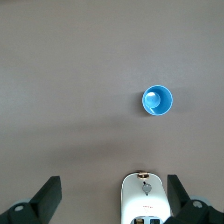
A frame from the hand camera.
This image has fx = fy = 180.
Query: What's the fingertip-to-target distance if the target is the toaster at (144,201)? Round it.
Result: about 35 centimetres
